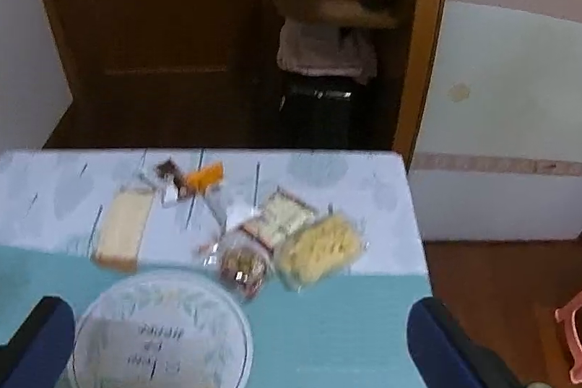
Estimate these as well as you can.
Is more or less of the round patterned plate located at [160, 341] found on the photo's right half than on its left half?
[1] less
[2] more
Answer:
1
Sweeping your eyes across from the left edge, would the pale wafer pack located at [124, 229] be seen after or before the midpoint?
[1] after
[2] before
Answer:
2
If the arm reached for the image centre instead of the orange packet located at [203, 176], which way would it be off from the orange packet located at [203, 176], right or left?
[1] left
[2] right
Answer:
2
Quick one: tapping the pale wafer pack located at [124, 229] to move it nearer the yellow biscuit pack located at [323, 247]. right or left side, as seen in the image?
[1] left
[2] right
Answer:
1
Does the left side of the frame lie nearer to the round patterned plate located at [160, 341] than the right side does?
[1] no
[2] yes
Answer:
2
